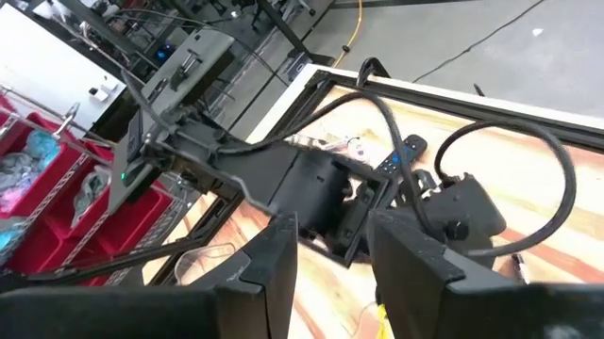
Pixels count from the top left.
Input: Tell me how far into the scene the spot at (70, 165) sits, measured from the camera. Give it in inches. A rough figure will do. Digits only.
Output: 75
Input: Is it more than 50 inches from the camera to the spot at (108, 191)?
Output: Yes.
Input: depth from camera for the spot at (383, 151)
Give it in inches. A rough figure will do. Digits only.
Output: 22
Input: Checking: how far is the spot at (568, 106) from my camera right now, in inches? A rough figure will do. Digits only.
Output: 49
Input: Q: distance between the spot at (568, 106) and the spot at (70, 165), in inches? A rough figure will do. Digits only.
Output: 105
